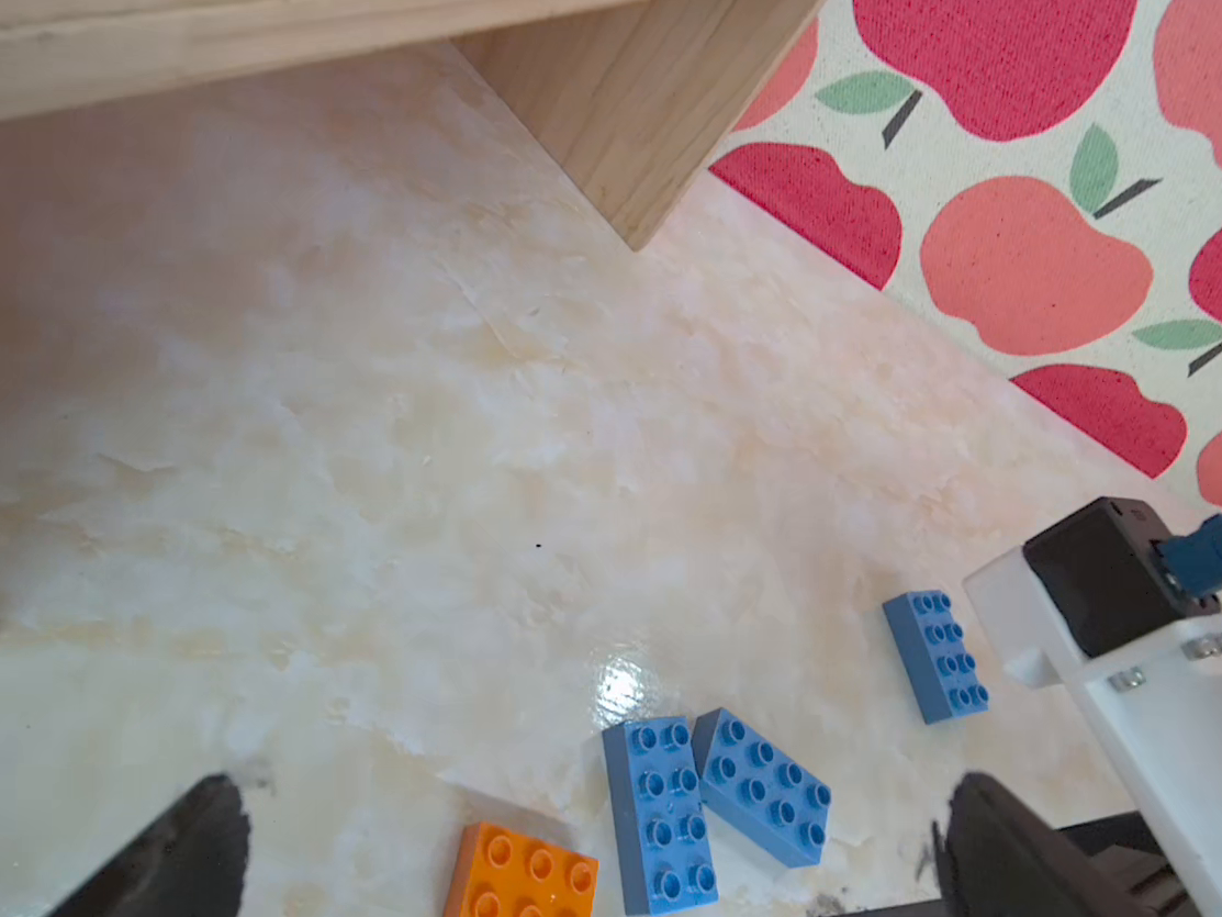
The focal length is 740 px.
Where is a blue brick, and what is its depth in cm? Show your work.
Pixel: (662, 840)
Edges: (615, 822), (700, 811)
Apparent span = sqrt((700 - 615)^2 + (822 - 811)^2) = 86 px
Physical span ≈ 3.5 cm
Depth = focal length * physical span / apparent span = 740 * 3.5 / 86 = 30.1 cm
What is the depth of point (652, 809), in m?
0.291
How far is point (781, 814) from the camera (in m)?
0.311
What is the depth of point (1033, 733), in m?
0.442
